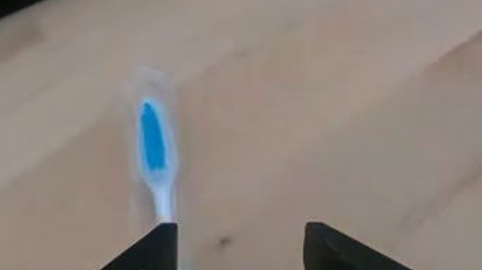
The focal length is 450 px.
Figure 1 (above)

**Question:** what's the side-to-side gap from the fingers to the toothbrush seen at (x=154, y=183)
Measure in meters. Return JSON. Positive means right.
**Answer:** {"right_m": -0.025}

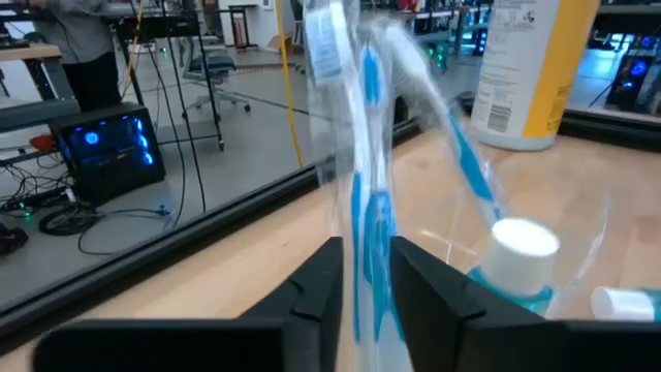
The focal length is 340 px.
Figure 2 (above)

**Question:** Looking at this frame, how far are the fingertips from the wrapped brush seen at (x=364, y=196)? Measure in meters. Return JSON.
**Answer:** {"result_m": 0.021}

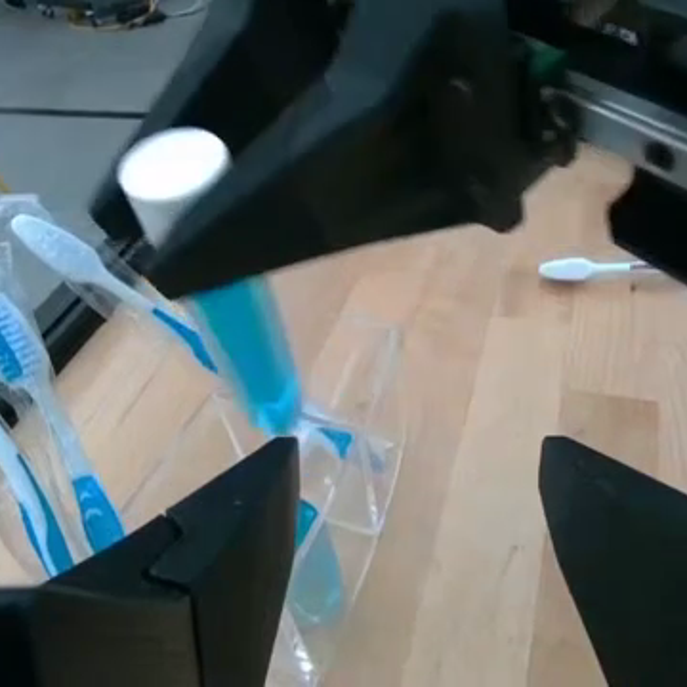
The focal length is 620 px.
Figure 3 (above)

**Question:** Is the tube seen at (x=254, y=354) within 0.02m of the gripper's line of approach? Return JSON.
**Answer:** {"result": false}

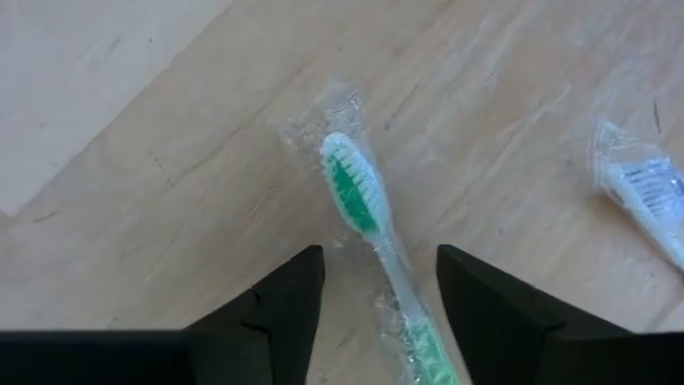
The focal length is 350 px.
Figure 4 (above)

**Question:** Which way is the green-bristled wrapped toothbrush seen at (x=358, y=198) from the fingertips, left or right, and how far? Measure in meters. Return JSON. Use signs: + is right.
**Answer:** {"right_m": -0.007}

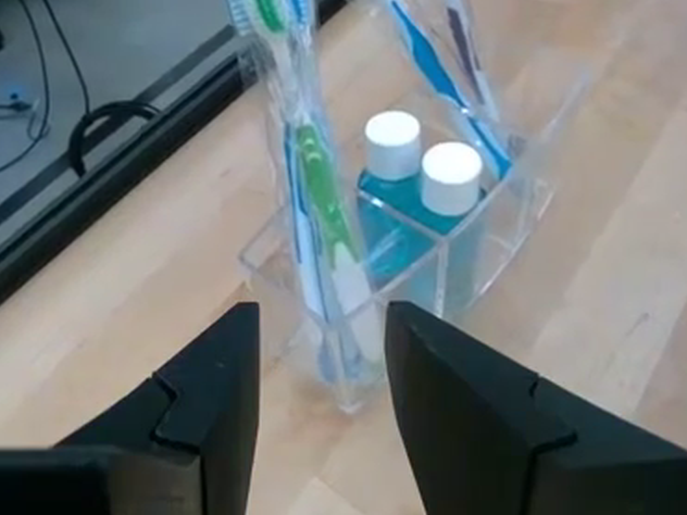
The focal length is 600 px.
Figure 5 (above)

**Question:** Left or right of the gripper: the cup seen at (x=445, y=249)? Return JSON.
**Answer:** {"result": "right"}

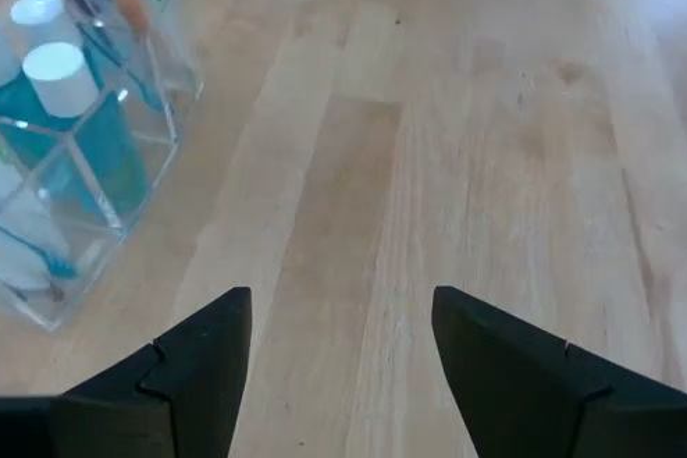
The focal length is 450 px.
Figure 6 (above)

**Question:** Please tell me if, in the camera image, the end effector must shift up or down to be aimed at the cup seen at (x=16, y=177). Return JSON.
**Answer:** {"result": "up"}

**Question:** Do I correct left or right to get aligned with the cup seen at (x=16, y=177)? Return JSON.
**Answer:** {"result": "left"}

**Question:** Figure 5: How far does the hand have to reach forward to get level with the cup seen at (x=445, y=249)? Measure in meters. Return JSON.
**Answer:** {"result_m": 0.119}

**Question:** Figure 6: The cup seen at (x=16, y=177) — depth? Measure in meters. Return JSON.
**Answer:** {"result_m": 0.177}

